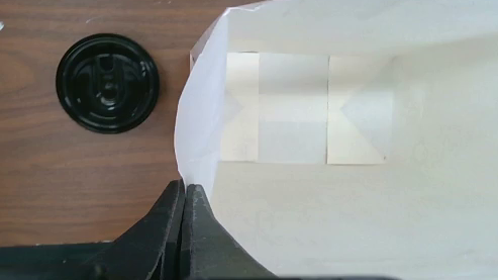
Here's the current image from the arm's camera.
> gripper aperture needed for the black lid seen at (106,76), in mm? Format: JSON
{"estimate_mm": 88}
